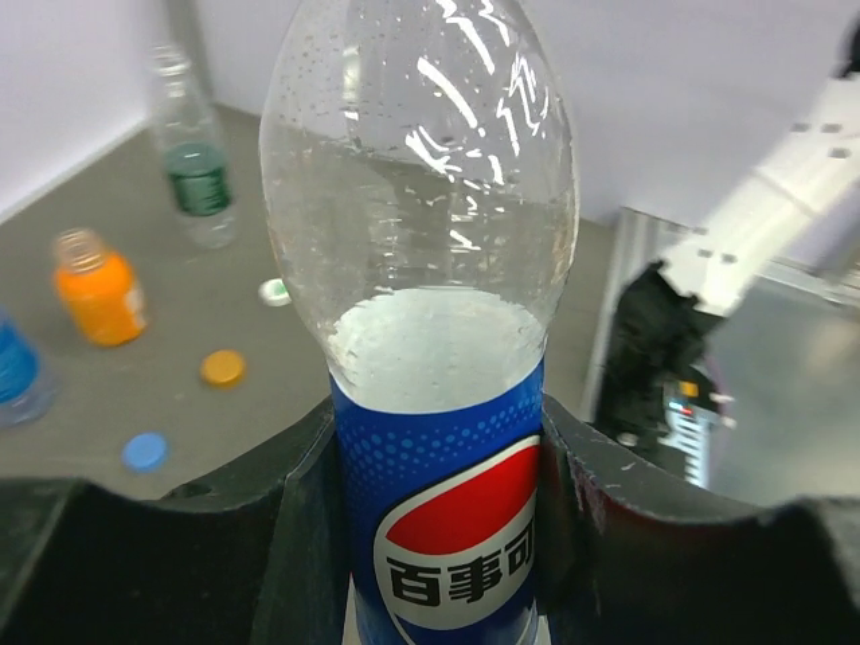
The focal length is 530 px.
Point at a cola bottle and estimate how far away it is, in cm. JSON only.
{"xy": [430, 269], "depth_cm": 9.0}
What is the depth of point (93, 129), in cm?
73.2
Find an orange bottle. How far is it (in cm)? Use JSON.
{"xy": [98, 288], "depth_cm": 47.4}
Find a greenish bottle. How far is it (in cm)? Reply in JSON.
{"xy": [192, 153], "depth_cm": 53.4}
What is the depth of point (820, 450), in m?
0.555
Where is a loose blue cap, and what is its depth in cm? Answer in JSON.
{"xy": [143, 450], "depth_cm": 45.7}
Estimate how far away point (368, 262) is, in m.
0.090
